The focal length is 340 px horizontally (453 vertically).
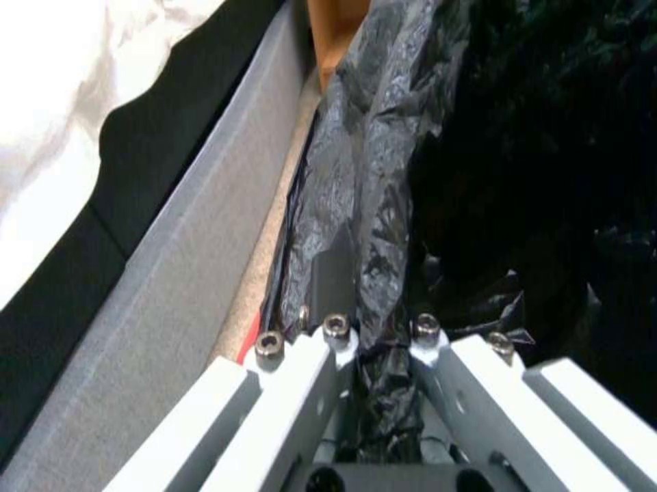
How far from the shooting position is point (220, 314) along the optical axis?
0.566m

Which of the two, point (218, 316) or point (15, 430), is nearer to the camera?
point (15, 430)

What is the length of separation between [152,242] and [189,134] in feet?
0.511

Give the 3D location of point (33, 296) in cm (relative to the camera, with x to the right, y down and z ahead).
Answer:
(-28.2, 3.7, 31.8)

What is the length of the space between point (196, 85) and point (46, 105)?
0.314 meters

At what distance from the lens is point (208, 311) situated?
536mm

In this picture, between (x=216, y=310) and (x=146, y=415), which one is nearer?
(x=146, y=415)

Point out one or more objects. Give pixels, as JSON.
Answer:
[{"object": "trash bin", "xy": [382, 171]}]

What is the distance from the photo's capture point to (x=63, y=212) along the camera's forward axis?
279mm

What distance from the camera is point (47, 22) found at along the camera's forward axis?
254 mm

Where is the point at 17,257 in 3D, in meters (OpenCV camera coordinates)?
(-0.234, 0.007, 0.250)

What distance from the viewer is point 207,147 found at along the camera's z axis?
0.567 metres

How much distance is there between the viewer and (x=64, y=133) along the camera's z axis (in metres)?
0.277

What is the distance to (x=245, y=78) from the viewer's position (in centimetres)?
70.1

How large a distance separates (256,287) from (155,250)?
208mm

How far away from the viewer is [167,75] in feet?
1.583

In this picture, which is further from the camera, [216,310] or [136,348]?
[216,310]

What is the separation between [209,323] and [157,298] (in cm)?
11.3
